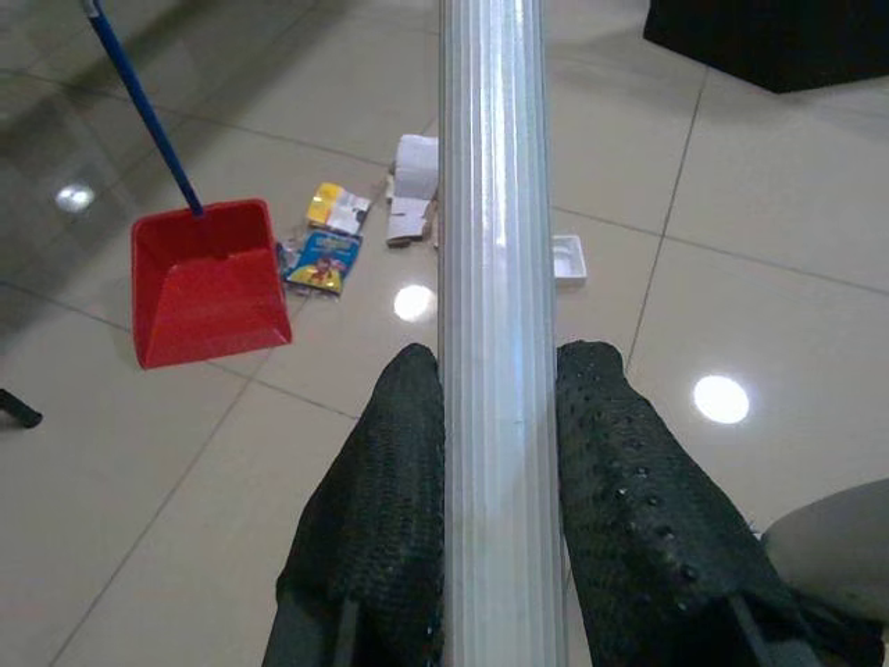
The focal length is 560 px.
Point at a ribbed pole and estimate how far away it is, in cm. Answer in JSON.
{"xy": [504, 614], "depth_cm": 7.5}
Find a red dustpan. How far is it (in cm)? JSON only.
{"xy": [229, 305], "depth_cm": 101.5}
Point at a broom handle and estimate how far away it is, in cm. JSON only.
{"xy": [100, 24], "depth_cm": 72.7}
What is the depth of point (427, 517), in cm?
6.1
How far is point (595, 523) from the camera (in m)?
0.063
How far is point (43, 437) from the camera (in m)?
0.883
